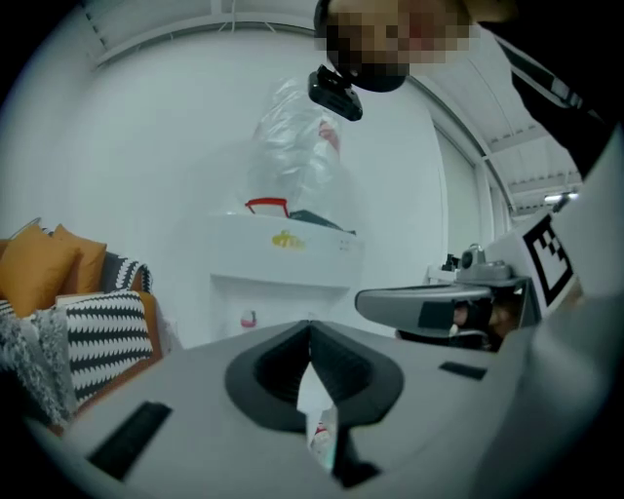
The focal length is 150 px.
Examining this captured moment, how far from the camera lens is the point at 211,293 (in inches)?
10.43

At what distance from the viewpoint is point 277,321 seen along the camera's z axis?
0.32m

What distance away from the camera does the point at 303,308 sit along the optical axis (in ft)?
1.12

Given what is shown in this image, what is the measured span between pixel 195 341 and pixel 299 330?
360mm

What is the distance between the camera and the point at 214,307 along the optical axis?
0.880 feet

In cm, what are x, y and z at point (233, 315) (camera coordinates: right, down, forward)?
(-17.2, 14.7, 28.7)

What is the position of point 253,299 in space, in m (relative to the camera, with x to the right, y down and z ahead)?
(-0.126, 0.112, 0.302)

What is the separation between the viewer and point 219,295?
0.902 ft

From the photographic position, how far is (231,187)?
392mm

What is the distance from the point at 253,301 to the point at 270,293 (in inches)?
1.68

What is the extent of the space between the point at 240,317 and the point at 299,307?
13.8 centimetres

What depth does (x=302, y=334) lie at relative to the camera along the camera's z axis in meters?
0.10

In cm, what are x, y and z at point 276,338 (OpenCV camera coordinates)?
(-2.1, 5.3, 7.8)

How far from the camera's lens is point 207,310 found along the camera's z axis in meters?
0.27

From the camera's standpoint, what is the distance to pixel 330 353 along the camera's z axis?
0.259ft
